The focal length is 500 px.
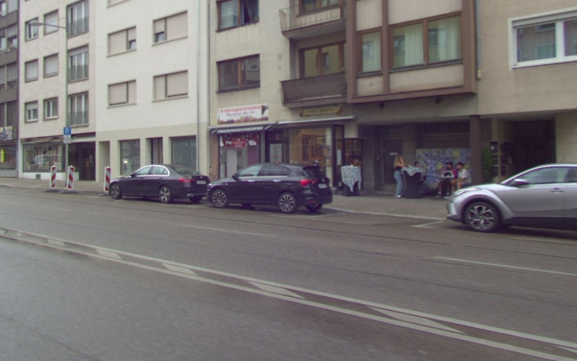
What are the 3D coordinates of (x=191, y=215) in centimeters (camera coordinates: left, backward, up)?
(290, -1477, -100)

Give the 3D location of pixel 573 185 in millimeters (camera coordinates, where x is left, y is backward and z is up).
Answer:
(-5545, -10942, -68)

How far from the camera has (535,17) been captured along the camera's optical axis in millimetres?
16478

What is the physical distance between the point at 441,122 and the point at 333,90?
419 centimetres

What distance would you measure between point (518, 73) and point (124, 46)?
65.7 ft

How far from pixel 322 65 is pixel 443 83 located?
947 cm

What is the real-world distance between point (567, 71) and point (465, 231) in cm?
699

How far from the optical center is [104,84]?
28.4m

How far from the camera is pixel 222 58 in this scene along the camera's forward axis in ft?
76.7

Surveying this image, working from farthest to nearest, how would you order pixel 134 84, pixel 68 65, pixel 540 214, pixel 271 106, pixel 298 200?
pixel 68 65 > pixel 134 84 > pixel 271 106 > pixel 298 200 > pixel 540 214

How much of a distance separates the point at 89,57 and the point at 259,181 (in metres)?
19.2

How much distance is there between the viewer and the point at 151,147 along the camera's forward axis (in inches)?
1061

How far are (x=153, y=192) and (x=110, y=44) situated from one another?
45.7 ft

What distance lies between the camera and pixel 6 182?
34020 mm

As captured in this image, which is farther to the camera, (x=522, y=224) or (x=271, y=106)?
(x=271, y=106)

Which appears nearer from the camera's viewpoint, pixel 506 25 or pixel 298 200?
pixel 298 200

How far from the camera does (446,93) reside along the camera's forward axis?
1732 cm

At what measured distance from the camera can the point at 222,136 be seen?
2328 centimetres

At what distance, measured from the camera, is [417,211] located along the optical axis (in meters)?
16.5

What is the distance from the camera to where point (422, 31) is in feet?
59.5

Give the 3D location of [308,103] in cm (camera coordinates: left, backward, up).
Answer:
(-78, -2031, 298)

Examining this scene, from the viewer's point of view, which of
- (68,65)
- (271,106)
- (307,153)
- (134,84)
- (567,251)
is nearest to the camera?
(567,251)
